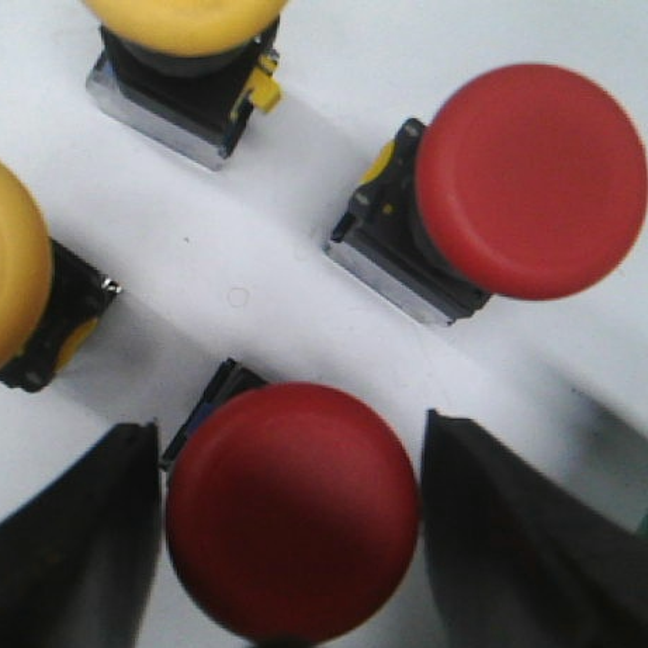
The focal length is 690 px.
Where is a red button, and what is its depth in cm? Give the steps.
Pixel: (291, 510)
Edge pixels: (166, 513), (418, 513)
Size in pixels = 418 - 166 = 252 px
True size ≈ 3.8 cm
Depth = focal length * true size / size in pixels = 690 * 3.8 / 252 = 10.4 cm
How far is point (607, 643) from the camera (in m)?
0.07
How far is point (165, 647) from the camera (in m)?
0.17
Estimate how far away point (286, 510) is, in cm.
10.1
